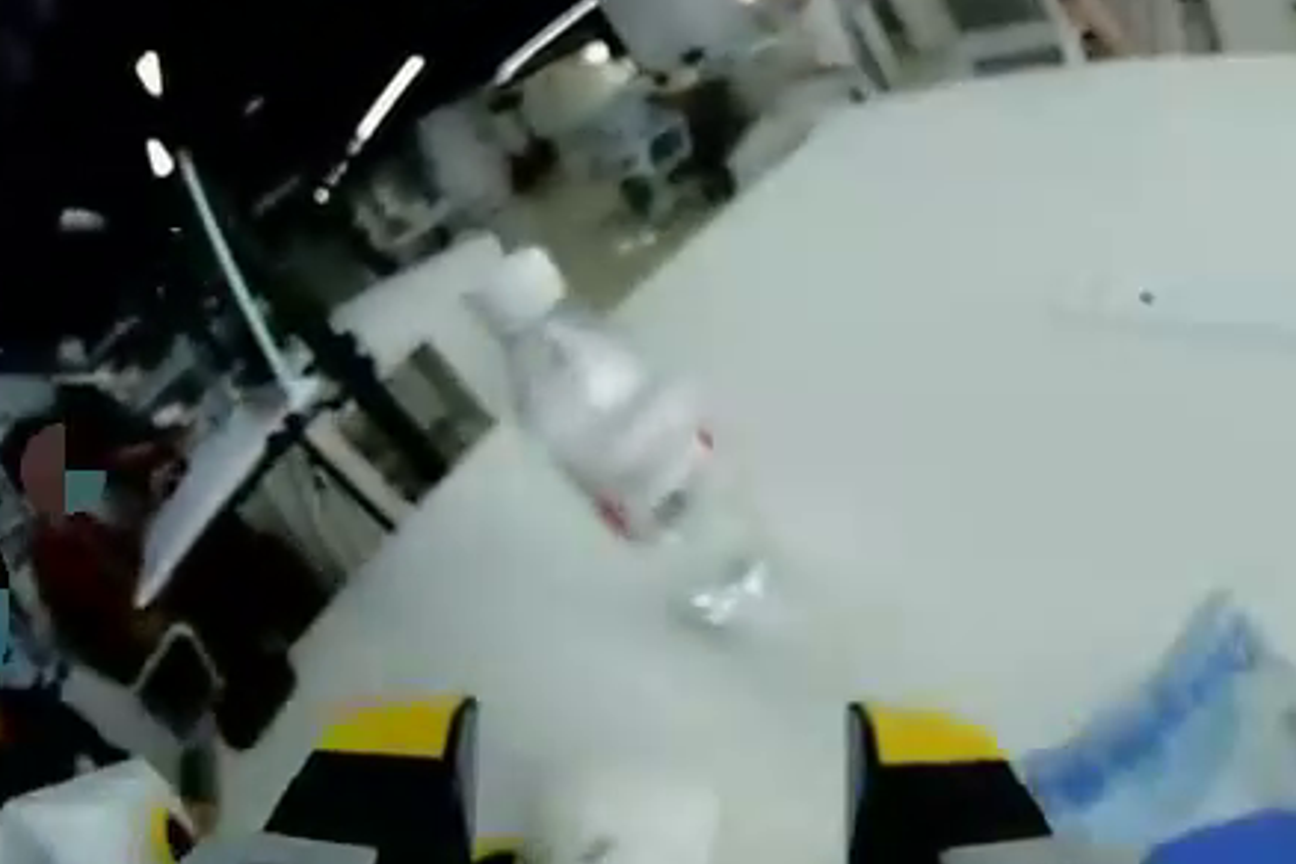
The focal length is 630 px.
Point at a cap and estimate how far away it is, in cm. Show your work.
Position in the image: (522, 291)
Endpoints: (488, 323), (551, 260)
Size in pixels = sqrt((551 - 488)**2 + (323 - 260)**2) = 89 px
True size ~ 3.0 cm
Depth = focal length * true size / size in pixels = 630 * 3.0 / 89 = 21.2 cm
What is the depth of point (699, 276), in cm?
61.9
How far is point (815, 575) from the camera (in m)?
0.263
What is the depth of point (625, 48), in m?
4.744
